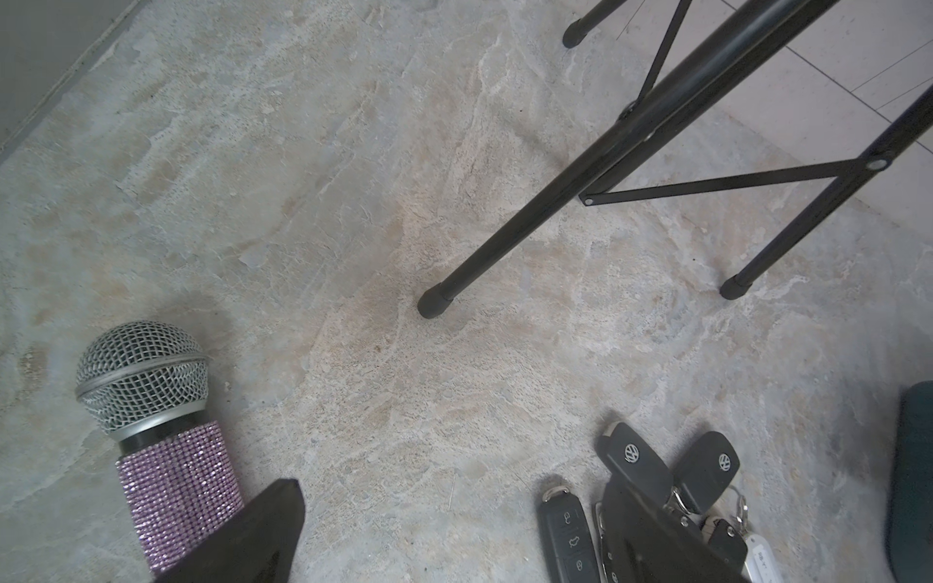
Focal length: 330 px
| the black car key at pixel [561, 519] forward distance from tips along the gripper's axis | 7.2 cm |
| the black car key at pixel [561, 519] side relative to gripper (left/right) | right |
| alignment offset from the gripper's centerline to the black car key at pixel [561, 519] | 7.2 cm right / 12.9 cm down |
